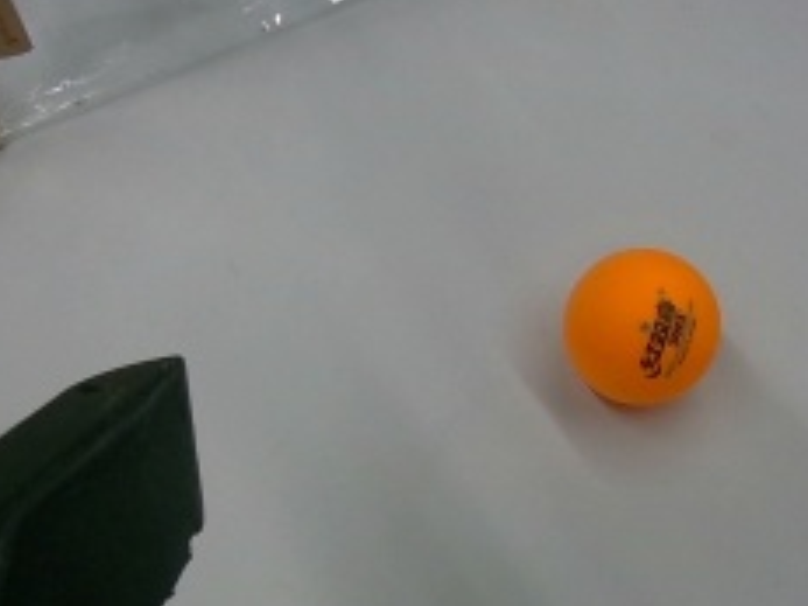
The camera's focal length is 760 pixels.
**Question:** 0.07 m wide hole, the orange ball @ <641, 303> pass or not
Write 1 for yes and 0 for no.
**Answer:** 1

